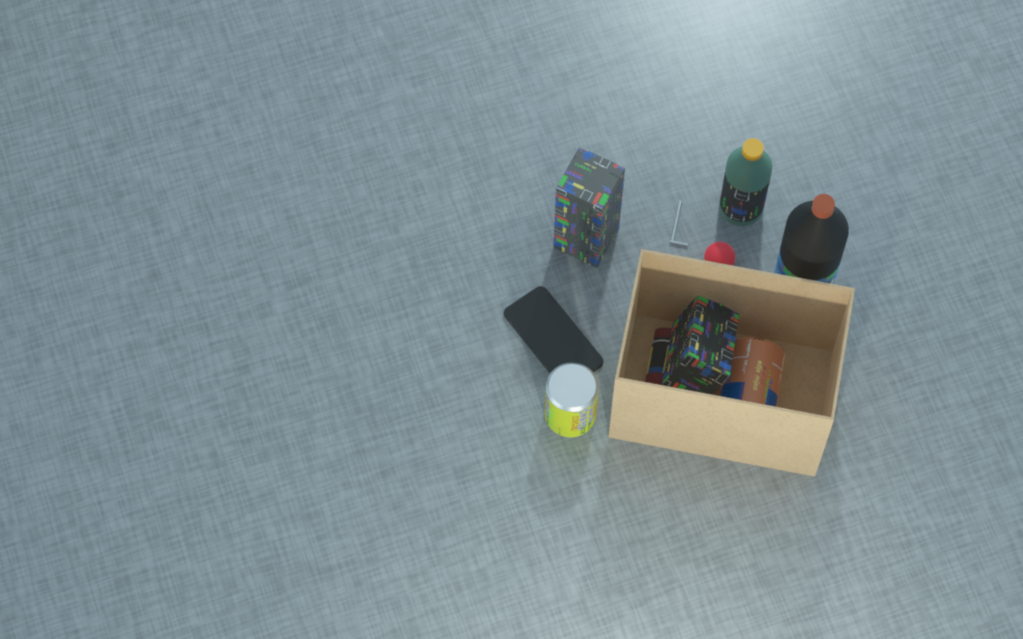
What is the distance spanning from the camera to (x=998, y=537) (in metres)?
3.554

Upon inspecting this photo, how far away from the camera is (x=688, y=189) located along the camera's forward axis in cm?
377.2

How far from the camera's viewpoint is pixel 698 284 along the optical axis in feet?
11.643

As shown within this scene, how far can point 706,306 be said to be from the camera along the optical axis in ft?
11.727

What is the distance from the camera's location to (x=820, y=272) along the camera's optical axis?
3521 mm

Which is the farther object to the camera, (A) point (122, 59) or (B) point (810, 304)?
(A) point (122, 59)

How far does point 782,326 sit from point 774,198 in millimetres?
242

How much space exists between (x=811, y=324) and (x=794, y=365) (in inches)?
3.41

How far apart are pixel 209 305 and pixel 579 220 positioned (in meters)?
0.562

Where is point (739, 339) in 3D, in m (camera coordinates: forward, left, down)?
(3.595, -0.327, 0.028)

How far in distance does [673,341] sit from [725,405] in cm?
20.2

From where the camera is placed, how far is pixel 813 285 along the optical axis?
3.476 meters

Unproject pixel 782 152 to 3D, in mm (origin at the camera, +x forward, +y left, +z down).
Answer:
(3798, -410, -252)

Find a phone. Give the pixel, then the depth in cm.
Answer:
[551, 331], 366.9 cm

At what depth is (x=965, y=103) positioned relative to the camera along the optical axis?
3833mm

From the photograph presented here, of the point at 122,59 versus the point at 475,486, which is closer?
the point at 475,486

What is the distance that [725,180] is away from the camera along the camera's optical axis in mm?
3668

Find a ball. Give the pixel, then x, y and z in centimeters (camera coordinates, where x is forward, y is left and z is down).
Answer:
[720, 253], at (367.9, -30.6, -9.7)
